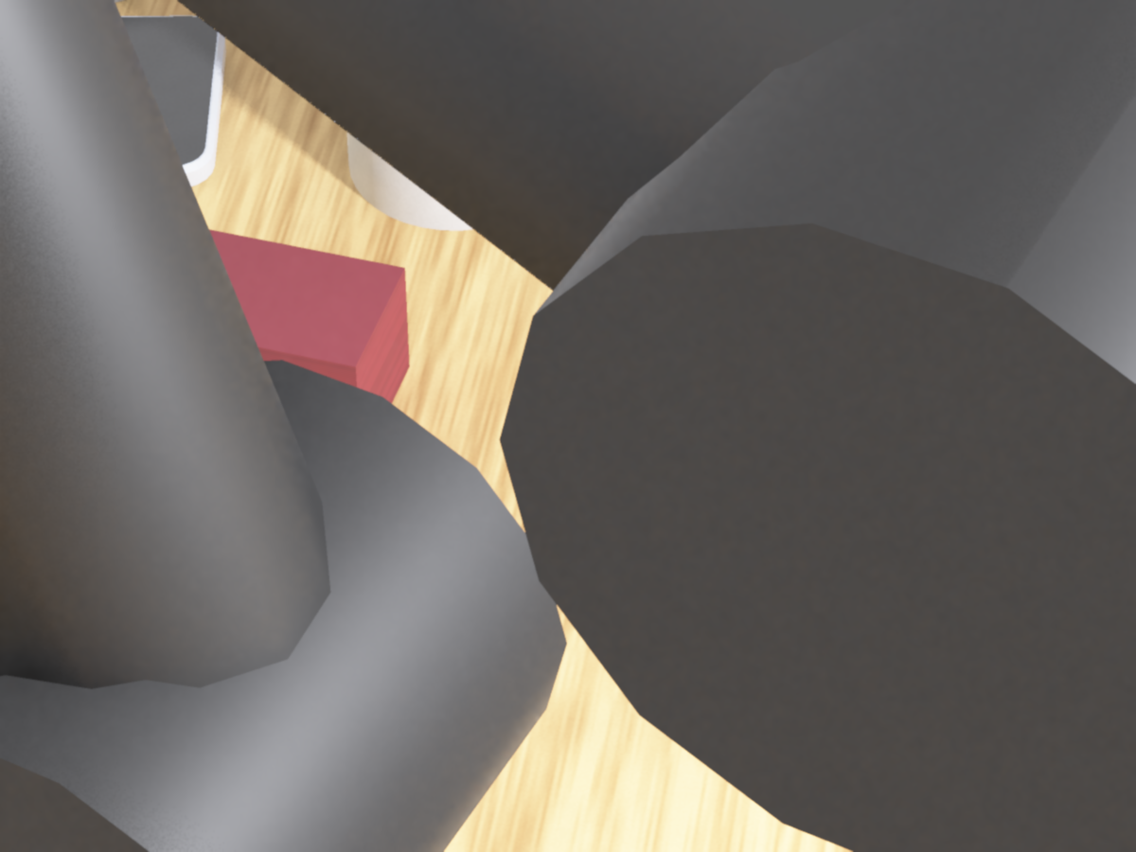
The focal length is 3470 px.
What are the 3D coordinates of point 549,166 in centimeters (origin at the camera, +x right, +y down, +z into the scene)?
(-0.2, -3.0, 40.5)

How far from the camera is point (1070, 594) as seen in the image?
373 millimetres

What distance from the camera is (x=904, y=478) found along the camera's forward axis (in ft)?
1.226

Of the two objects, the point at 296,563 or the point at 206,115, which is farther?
the point at 206,115

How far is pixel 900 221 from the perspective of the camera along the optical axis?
357mm

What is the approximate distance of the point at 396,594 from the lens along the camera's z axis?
62.1 cm

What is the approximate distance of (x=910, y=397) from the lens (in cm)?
36.6

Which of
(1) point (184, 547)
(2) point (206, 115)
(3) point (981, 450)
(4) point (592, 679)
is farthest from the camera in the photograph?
(2) point (206, 115)

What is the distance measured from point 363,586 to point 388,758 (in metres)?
0.031

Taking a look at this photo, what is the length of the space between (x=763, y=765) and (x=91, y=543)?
0.620 feet

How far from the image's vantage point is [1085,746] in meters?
0.387

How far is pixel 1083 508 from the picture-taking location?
1.193 feet

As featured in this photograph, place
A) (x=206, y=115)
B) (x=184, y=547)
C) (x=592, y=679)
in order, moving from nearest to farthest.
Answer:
1. (x=184, y=547)
2. (x=592, y=679)
3. (x=206, y=115)

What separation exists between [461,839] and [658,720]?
372 mm

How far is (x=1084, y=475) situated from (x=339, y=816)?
0.872ft

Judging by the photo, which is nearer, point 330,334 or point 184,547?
point 184,547

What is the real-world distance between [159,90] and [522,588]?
367 millimetres

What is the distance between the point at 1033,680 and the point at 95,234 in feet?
0.720

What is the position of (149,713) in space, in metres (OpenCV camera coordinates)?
(-0.071, 0.049, 0.587)

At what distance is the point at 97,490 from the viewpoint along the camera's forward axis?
57.0 centimetres

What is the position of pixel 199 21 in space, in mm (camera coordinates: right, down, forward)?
(-106, -116, 994)

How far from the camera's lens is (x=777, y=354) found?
0.371m

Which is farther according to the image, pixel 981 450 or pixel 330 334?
pixel 330 334
